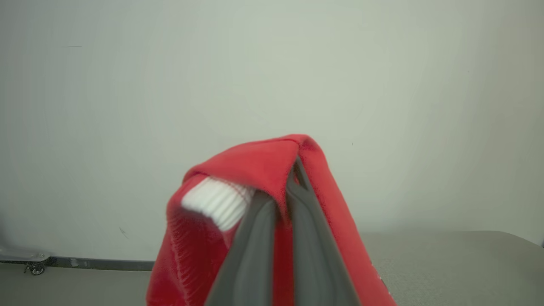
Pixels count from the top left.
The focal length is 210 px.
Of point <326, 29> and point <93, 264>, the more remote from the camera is point <93, 264>.
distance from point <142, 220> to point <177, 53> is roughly 66.7 centimetres
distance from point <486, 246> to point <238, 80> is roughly 98.5 centimetres
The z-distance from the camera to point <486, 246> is 64.4 centimetres.
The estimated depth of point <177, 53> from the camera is 70.8 centimetres.
